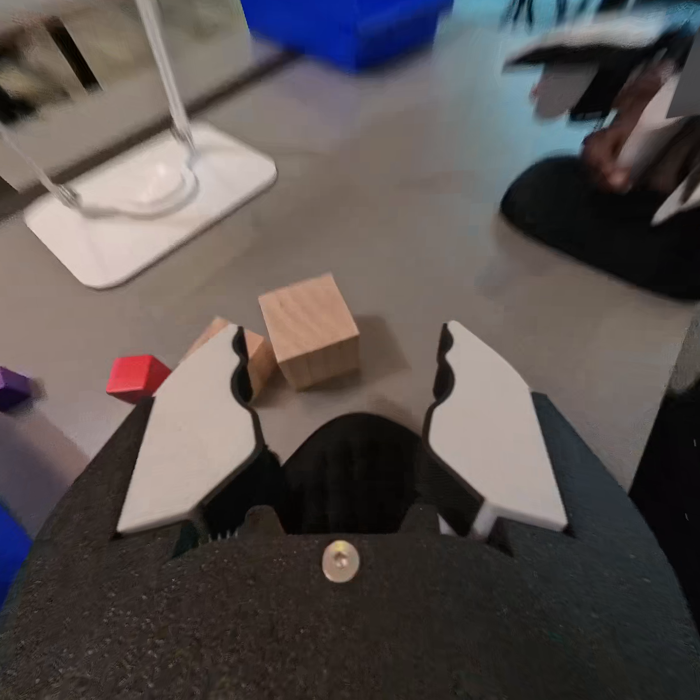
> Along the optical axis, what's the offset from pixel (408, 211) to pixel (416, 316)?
Around -2.3 in.
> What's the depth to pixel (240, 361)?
Around 4.0 in.
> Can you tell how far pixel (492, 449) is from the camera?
Around 2.9 in.
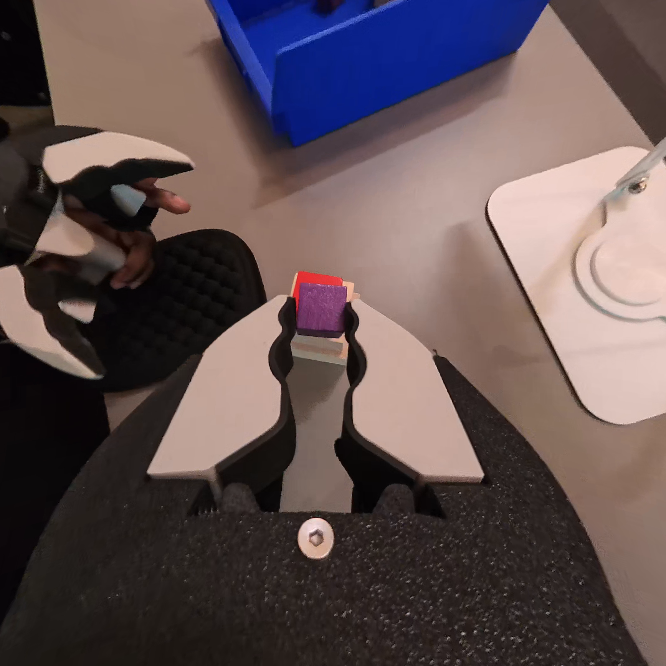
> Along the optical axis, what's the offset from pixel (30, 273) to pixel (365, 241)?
Around 5.0 in.
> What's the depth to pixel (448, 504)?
Around 2.4 in.
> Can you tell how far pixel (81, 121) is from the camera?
Around 12.9 in.
